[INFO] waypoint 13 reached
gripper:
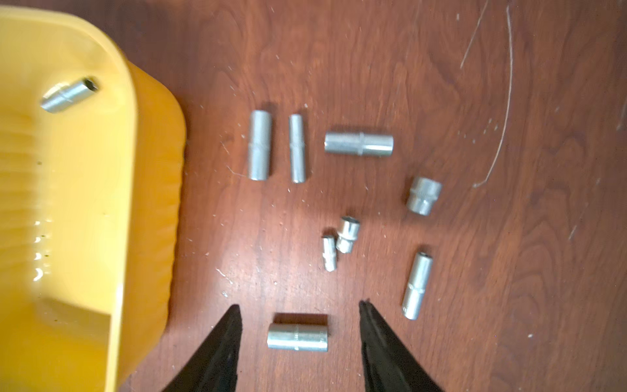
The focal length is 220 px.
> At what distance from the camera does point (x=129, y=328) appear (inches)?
Close to 5.4 in.
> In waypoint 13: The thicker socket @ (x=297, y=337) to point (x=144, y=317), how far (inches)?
Roughly 4.4 in in a straight line.
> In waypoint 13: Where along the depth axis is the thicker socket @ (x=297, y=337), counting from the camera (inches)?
Roughly 6.7 in.
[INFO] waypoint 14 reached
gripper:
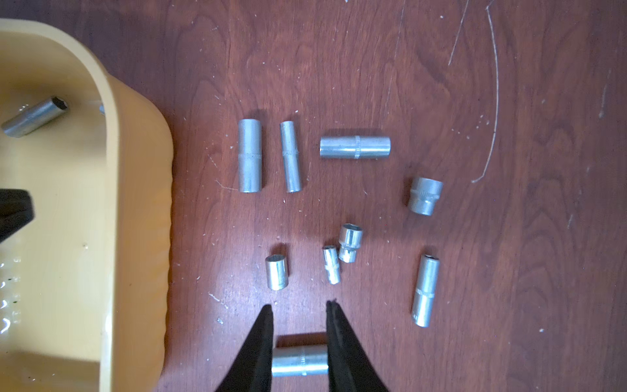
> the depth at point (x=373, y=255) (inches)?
The camera is 6.4 in from point (x=373, y=255).
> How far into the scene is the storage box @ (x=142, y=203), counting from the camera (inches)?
Looks like 5.1 in.
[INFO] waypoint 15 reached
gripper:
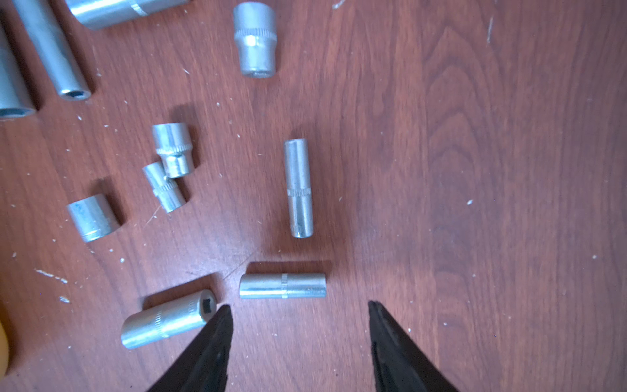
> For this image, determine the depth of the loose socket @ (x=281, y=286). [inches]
The camera is 4.5 in from the loose socket @ (x=281, y=286).
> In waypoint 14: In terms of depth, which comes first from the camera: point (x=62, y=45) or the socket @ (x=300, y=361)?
Closer: point (x=62, y=45)
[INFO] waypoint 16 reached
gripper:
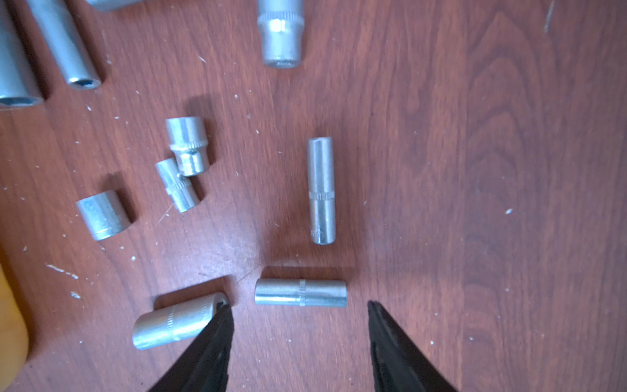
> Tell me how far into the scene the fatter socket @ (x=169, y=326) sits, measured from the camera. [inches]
Estimated at 4.4 in.
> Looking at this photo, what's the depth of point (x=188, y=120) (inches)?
About 3.5 in from the camera.
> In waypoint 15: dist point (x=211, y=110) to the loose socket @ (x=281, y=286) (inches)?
Approximately 3.6 in.
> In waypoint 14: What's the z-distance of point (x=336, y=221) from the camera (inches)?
Around 6.5 in.
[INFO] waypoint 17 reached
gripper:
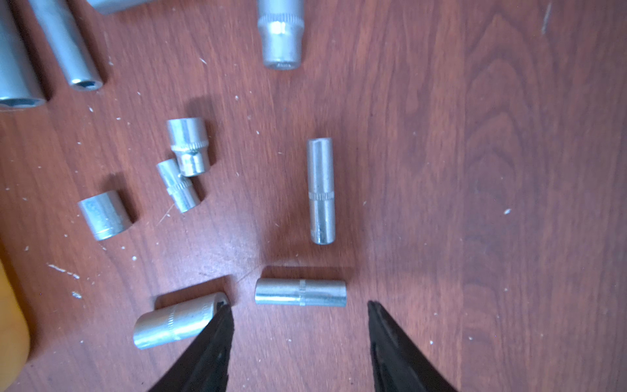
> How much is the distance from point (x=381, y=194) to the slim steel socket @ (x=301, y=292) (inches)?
They're about 2.3 in apart.
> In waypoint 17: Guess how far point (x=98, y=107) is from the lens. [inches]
It's 4.1 in away.
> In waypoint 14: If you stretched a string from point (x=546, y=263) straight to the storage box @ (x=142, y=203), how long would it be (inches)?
It's about 10.7 in.
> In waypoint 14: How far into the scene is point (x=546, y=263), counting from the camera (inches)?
Close to 6.2 in.
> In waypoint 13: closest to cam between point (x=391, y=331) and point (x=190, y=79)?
Closer: point (x=391, y=331)
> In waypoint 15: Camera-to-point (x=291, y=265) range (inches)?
I'd estimate 4.8 in.
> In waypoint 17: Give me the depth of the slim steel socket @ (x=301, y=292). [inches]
I'd estimate 4.3 in.
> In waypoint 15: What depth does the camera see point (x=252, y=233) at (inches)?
That's 4.7 in.
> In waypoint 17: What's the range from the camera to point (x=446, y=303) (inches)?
Its depth is about 4.5 in.
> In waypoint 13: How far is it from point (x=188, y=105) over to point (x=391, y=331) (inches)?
roughly 7.9 in
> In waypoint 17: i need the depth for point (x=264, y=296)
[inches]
Point (x=264, y=296) sits about 4.4 in away.
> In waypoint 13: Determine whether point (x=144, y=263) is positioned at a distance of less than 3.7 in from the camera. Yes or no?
No
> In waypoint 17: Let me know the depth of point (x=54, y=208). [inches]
It's about 4.6 in away.
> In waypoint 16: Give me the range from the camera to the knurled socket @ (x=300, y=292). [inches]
4.3 in or so.
